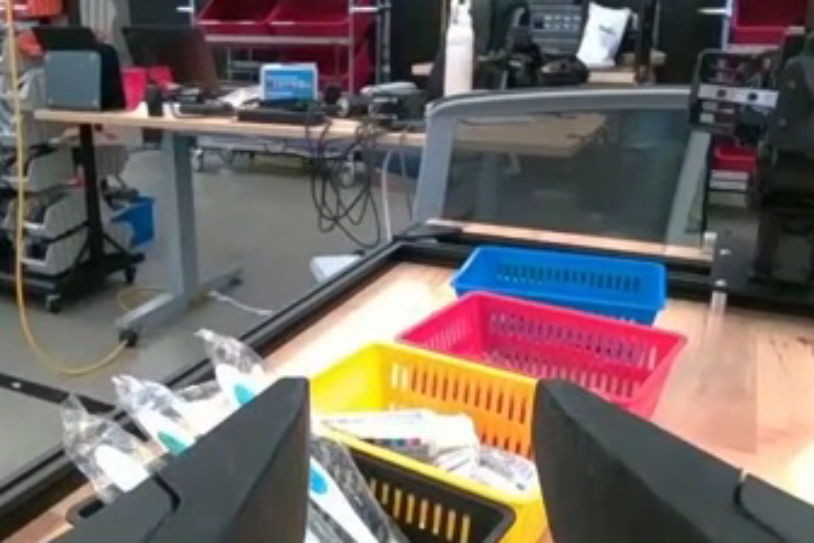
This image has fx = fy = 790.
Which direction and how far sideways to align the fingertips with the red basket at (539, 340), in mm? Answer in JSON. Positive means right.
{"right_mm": 115}
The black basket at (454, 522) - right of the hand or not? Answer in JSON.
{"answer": true}
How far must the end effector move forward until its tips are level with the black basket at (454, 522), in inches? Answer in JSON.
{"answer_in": 7.3}
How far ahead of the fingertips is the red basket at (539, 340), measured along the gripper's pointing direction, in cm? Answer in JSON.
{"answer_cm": 40.1}
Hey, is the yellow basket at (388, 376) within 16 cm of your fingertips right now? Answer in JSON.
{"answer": false}
